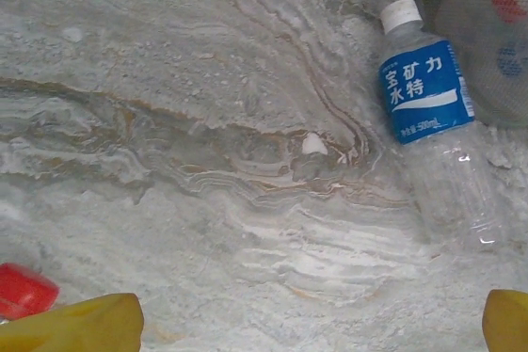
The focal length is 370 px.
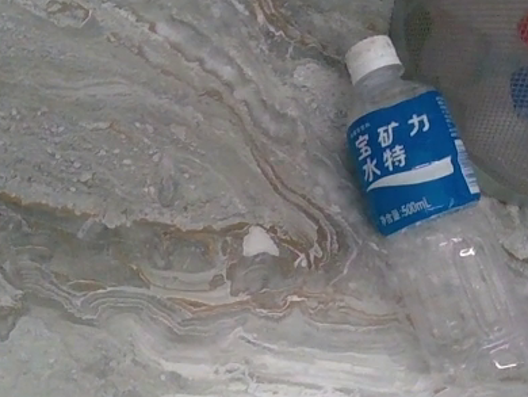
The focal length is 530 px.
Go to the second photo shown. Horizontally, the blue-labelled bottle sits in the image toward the right.
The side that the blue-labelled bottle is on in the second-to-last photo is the right.
